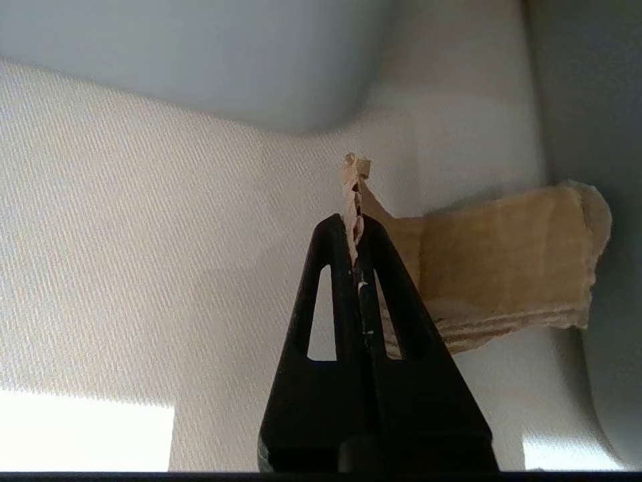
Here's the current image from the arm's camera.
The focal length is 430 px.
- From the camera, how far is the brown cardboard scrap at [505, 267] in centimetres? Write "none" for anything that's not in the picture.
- Around 14.2 cm
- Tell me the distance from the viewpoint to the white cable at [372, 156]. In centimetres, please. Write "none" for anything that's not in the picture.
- none
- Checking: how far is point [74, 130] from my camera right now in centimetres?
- Around 16.0 cm
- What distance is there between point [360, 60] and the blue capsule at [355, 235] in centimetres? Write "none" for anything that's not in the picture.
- none
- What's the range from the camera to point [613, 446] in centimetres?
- Around 13.5 cm
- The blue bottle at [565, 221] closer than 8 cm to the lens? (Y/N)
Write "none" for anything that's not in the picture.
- none
